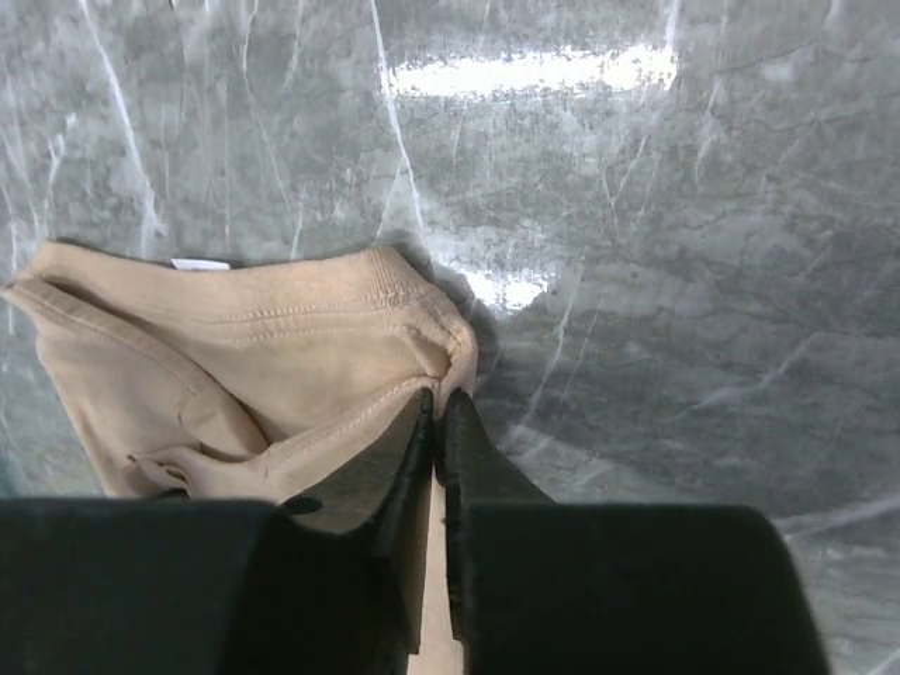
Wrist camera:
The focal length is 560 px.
[request] does the gripper's pointing line pass within 40 millimetres of the tan cloth @ (239, 383)
Reply YES or NO.
[reply] NO
[request] How far does the hand need to go straight ahead to be even with the tan cloth @ (239, 383)? No need to be exact. Spell it out.
[reply] thirty-one millimetres
